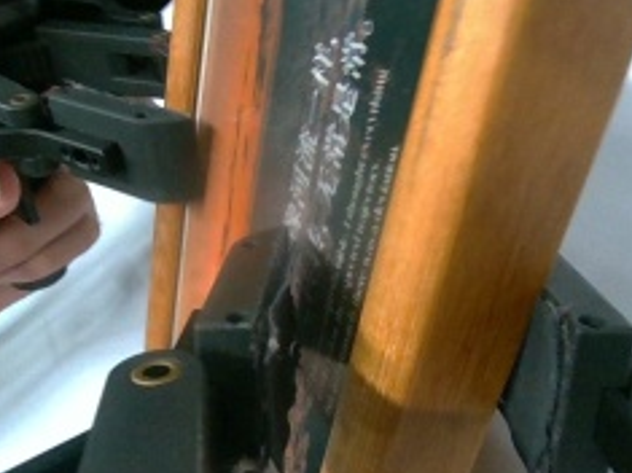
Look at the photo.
What's the depth of the point at (x=57, y=184) in this frame in mm? No need to be exact. Tell me briefly.
Its depth is about 217mm.
Roughly how much farther back than the point at (x=359, y=178) is the point at (x=593, y=208) in mm? No need to be exact. Tell me briefly.
Roughly 76mm.
distance camera the point at (x=601, y=227)
Answer in mm. No need to be exact. Tell me briefly.
Roughly 155mm.
Where along the depth axis is the point at (x=176, y=307), counting from the camera in mm? No need to be exact. Tell me briefly.
177mm from the camera.
The point at (x=73, y=224): how much farther than the point at (x=240, y=30) in mm? No need to be exact. Tell me briefly.
It's 107mm deeper.
If you measured straight from the point at (x=593, y=208) to the point at (x=176, y=307) with a ruler, what would you get in mm? No need to be exact. Tell me briefly.
I'd say 124mm.
